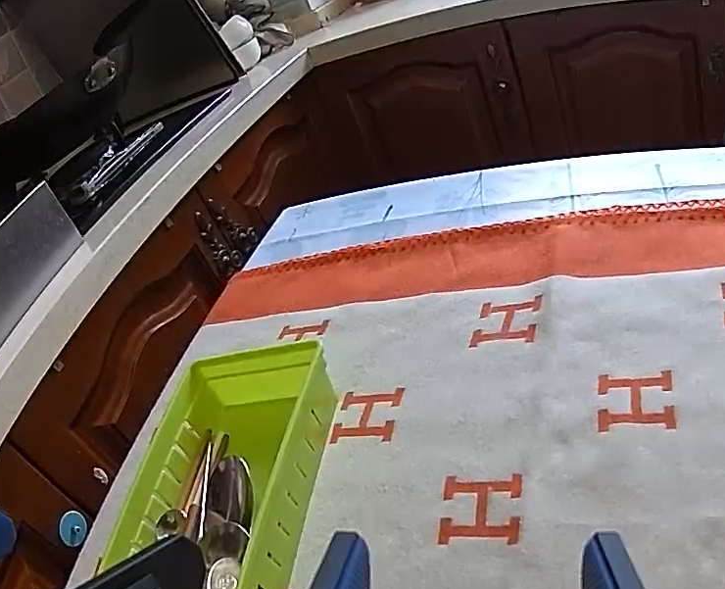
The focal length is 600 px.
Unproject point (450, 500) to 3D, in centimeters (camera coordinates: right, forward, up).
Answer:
(4.7, 31.5, -11.3)

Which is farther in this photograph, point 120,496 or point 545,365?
point 120,496

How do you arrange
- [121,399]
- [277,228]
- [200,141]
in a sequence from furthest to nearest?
[200,141] → [277,228] → [121,399]

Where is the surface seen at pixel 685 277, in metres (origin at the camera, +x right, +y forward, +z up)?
(0.224, 0.378, 0.018)

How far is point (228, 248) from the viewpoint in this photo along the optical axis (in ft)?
2.700

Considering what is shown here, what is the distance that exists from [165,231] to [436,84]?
54.3 cm

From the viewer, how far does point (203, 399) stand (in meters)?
0.441

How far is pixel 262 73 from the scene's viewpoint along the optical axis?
0.971 m

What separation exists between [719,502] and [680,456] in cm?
3.6

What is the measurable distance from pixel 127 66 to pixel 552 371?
2.564 feet

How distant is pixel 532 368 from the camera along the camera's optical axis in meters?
0.368

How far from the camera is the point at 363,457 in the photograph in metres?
0.364

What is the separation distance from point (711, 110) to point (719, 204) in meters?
0.561

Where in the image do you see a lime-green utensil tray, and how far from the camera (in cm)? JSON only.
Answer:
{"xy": [277, 384], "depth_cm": 43.0}

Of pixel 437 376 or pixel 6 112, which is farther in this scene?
pixel 6 112

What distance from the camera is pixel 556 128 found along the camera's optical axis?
38.44 inches

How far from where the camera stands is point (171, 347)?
0.714 metres

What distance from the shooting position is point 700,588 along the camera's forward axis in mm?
217
